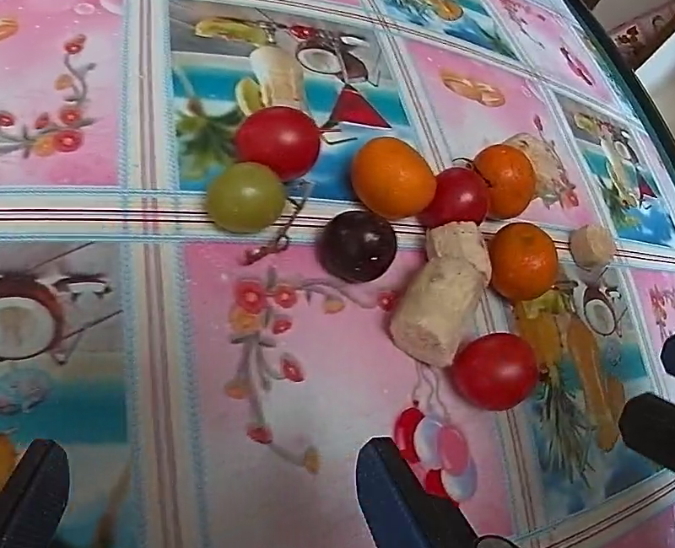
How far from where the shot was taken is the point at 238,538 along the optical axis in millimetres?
143

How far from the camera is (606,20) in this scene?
1.462 m

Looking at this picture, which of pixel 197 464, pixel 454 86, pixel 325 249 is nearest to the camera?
pixel 197 464

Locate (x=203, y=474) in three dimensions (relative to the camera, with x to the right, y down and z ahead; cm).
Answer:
(-3.9, 6.2, 14.7)

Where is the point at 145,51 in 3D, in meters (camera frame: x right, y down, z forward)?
(-0.083, -0.105, 0.213)

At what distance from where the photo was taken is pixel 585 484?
214 millimetres

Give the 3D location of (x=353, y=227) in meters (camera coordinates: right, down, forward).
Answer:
(0.006, -0.017, 0.187)

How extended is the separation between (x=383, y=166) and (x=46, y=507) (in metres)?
0.167

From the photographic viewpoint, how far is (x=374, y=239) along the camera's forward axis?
18.7cm

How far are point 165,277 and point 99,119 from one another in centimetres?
7.6

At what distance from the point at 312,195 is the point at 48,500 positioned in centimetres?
15.8

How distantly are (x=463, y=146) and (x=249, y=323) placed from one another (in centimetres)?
16.8

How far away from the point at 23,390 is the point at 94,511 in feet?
0.142

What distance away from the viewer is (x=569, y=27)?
1.599ft

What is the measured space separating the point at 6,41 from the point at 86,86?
51 mm

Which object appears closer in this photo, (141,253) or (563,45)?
(141,253)

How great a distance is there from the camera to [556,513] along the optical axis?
199 mm

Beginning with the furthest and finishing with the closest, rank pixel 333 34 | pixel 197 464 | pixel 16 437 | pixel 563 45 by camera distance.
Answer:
pixel 563 45 → pixel 333 34 → pixel 197 464 → pixel 16 437

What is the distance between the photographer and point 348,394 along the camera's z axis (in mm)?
181

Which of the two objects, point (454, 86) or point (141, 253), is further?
point (454, 86)

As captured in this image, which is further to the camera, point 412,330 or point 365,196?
point 365,196

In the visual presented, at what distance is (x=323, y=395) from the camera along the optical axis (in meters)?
0.177

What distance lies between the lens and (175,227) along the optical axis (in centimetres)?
18.0
